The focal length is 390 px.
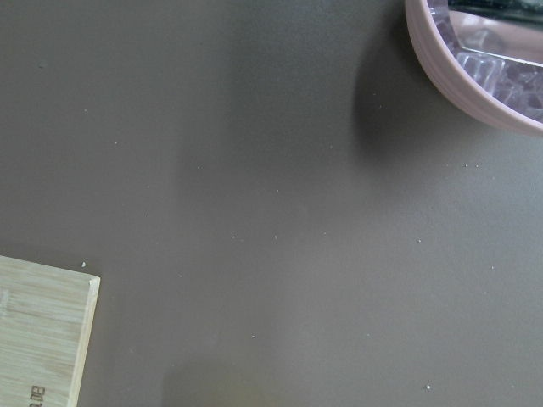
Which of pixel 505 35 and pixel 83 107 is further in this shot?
pixel 83 107

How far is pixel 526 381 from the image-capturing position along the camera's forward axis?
304 millimetres

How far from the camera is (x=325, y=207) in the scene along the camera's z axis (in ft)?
1.008

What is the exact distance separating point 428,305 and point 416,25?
0.203 meters

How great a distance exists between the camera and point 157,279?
0.307 meters

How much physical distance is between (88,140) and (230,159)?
113 mm

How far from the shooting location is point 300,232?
1.007 ft

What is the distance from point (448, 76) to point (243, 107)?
150mm

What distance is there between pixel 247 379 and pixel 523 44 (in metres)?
0.297

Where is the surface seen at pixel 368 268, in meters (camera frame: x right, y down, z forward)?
(0.075, 0.052, 0.306)

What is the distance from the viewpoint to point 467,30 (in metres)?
0.233

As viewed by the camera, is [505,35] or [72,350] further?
[72,350]

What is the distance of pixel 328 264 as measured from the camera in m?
0.307

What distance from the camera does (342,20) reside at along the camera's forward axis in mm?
309

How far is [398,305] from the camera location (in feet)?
1.003

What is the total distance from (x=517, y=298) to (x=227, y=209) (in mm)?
236

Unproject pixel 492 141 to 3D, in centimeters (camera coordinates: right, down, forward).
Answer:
(17.2, -4.8, 30.7)

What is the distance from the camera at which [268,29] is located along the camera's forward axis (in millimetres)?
309

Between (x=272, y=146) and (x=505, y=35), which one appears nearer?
(x=505, y=35)

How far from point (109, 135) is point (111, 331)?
6.09 inches

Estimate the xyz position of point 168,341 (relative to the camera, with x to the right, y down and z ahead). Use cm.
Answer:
(-8.1, 10.9, 30.7)
